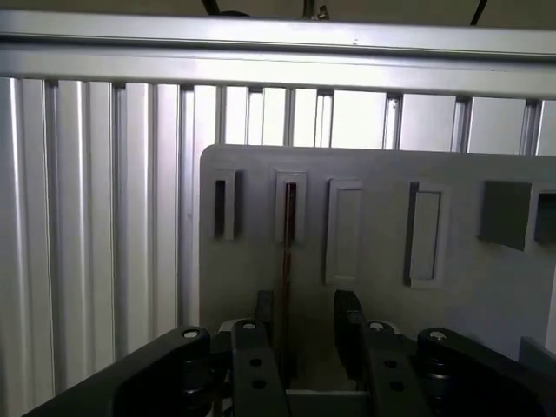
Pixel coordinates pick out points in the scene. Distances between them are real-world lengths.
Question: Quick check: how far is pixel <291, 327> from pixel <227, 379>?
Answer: 0.101 meters.

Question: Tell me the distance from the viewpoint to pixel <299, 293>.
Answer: 0.200 meters.

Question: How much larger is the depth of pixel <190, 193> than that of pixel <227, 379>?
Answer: 0.098 meters.

